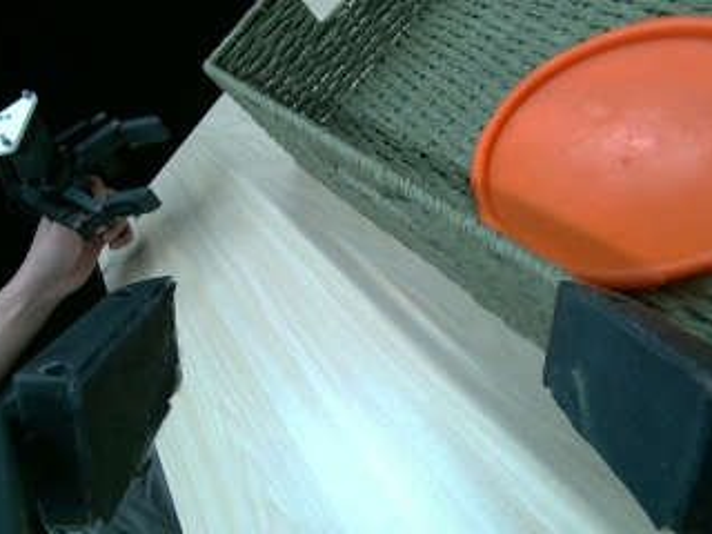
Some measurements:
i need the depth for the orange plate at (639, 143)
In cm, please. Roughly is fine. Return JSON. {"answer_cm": 25}
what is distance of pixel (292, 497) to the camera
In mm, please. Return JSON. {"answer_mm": 287}
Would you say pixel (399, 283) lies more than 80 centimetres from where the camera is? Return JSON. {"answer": false}
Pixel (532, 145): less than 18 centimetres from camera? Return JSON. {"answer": false}
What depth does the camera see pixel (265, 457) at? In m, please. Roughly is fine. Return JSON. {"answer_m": 0.31}
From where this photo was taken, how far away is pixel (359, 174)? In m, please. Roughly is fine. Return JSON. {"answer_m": 0.22}
